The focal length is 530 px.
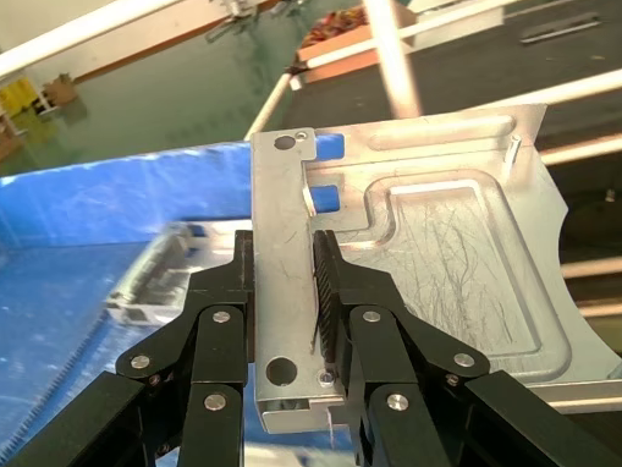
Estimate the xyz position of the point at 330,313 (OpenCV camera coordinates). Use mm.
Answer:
(5, 21, 138)

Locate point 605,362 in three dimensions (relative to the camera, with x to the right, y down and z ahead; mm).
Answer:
(88, 39, 169)

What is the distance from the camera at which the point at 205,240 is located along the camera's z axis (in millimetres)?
464

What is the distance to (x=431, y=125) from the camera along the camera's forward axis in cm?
23.0

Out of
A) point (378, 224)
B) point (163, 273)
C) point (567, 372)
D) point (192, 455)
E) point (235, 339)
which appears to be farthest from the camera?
point (163, 273)

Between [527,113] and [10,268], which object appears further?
[10,268]

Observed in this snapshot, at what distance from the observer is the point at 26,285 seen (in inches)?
19.36

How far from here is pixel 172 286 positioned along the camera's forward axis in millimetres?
407

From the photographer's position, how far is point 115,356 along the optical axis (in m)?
0.37

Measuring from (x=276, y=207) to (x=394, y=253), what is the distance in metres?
0.05

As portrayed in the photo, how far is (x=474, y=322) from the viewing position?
183 millimetres

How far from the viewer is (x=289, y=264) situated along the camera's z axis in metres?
0.17

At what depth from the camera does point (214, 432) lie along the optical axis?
86mm

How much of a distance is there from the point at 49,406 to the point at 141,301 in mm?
96

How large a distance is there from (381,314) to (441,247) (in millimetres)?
89

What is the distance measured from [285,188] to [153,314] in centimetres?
23.1

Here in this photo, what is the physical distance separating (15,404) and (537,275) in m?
0.35

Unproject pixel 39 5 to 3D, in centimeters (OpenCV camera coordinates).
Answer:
(-281.9, -237.6, 528.5)

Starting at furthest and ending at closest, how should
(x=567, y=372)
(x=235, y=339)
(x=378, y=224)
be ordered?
(x=378, y=224), (x=567, y=372), (x=235, y=339)

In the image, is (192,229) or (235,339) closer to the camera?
(235,339)

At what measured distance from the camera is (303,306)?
0.515ft

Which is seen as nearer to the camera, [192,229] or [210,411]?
[210,411]
